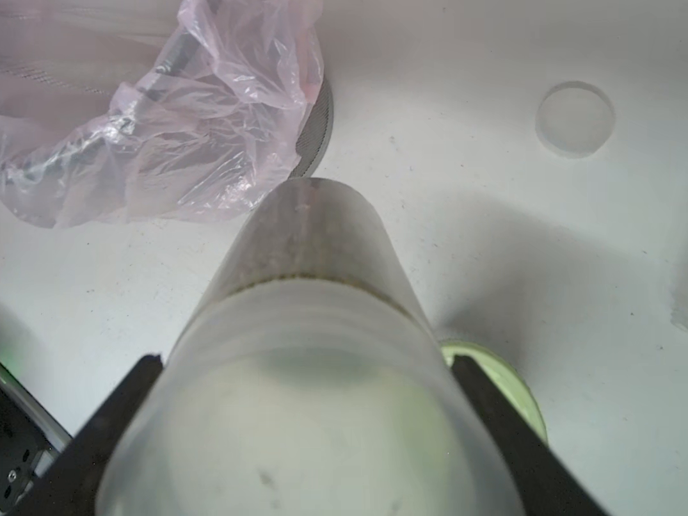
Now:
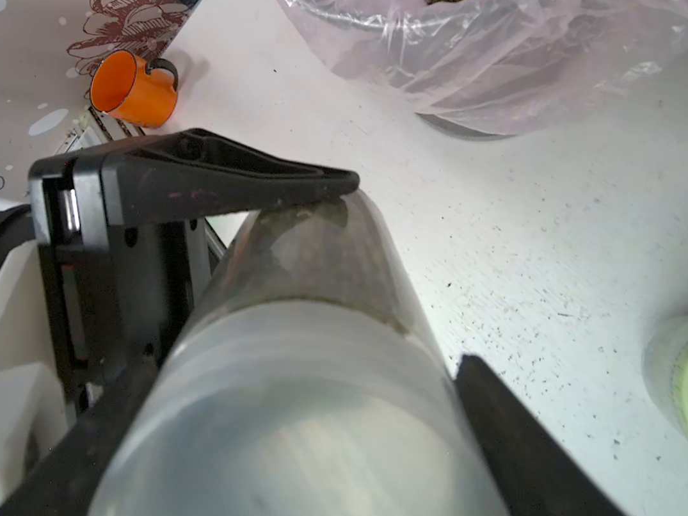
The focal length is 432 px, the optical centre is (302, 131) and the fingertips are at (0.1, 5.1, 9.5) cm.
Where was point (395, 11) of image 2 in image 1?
[2, 162]
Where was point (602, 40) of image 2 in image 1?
[248, 130]
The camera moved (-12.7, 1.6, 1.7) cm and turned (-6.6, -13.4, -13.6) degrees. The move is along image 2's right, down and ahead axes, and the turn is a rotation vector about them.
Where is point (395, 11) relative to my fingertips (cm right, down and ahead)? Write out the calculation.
In image 1: (2, 162)
Lens distortion: small
With the camera's turn undone = (2, 162) rotated by (6.6, 13.4, 13.6) degrees = (137, 59)
Parallax in x = 137 − 395 = -258 px
Pixels from centre = 137 − 302 = -165 px
Depth = (focal length × move right − pixels from centre × move ahead) / parallax = (432 × (-12.7) − (-165) × 1.7) / (-258) = (-5486.4 − (-280.5)) / (-258) = -5205.9 / (-258) = 20.2 cm
Right of the camera ≈ 4.3 cm
Down from the camera ≈ -5.2 cm
From the fingertips = (right, down, depth) − fingertips = (4.3, -5.2, 20.2) − (0.1, 5.1, 9.5) = (4.2, -10.3, 10.7) cm
Between the fingers? no
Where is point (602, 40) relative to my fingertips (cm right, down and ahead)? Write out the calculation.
In image 1: (248, 130)
Lens distortion: small
With the camera's turn undone = (248, 130) rotated by (6.6, 13.4, 13.6) degrees = (356, 80)
Parallax in x = 356 − 602 = -246 px
Pixels from centre = 356 − 302 = 54 px
Depth = (focal length × move right − pixels from centre × move ahead) / parallax = (432 × (-12.7) − 54 × 1.7) / (-246) = (-5486.4 − 91.8) / (-246) = -5578.2 / (-246) = 22.7 cm
Right of the camera ≈ 15.8 cm
Down from the camera ≈ -4.5 cm
From the fingertips = (right, down, depth) − fingertips = (15.8, -4.5, 22.7) − (0.1, 5.1, 9.5) = (15.7, -9.6, 13.2) cm
Between the fingers? no
